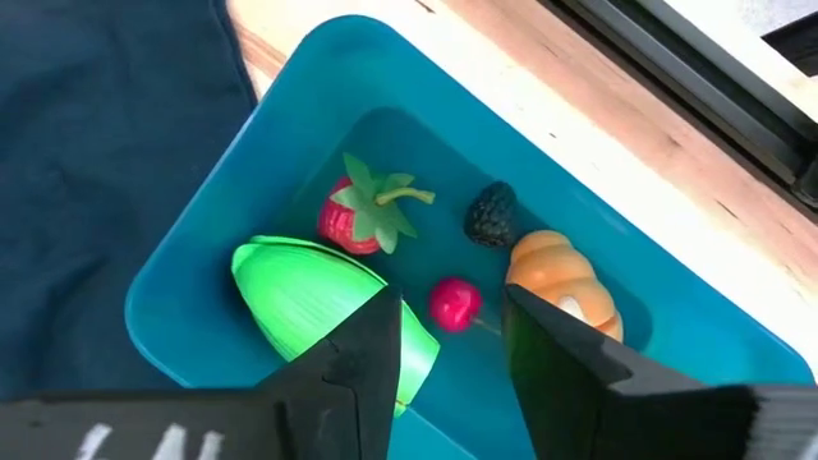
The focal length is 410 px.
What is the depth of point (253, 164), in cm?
13.8
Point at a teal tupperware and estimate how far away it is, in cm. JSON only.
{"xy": [192, 300], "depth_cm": 15.4}
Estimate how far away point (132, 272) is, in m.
0.179
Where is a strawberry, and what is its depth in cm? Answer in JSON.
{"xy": [352, 219], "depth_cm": 15.7}
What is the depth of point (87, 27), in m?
0.180
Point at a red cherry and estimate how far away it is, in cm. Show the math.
Position in the image: (450, 304)
Edges: (455, 277), (455, 331)
Span in the image = 331 − 277 = 54 px
True span ≈ 2.4 cm
Distance from the camera = focal length × true span ÷ span in the image = 410 × 2.4 ÷ 54 = 18.2 cm
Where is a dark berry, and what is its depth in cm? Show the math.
Position in the image: (490, 214)
Edges: (490, 184), (490, 245)
Span in the image = 245 − 184 = 61 px
True span ≈ 2.6 cm
Distance from the camera = focal length × true span ÷ span in the image = 410 × 2.6 ÷ 61 = 17.5 cm
